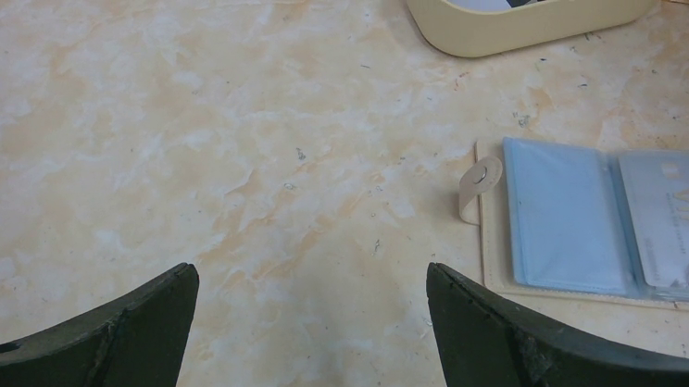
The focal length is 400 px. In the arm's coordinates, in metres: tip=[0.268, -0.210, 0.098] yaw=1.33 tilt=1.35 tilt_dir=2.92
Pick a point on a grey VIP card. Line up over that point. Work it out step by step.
Grey VIP card: pixel (659, 171)
Spot straight below the gripper: (320, 325)
Offset right in the image ≈ 0.207 m
Offset up in the image ≈ 0.087 m
Image right, in the arm's axes = (cos(yaw), sin(yaw)) = (cos(1.33), sin(1.33)) = (0.238, 0.971)
Image up, in the arm's axes = (-sin(yaw), cos(yaw)) = (-0.971, 0.238)
Move = offset right × image right + offset up × image up = 0.207 × (0.238, 0.971) + 0.087 × (-0.971, 0.238) = (-0.035, 0.222) m
Target = tip + move = (0.268, -0.210) + (-0.035, 0.222) = (0.233, 0.012) m
Distance to move = √((-0.035)² + 0.222²) = 0.225 m
Lined up before moving (within 0.02 m)? 0.225 ≥ 0.02, so no
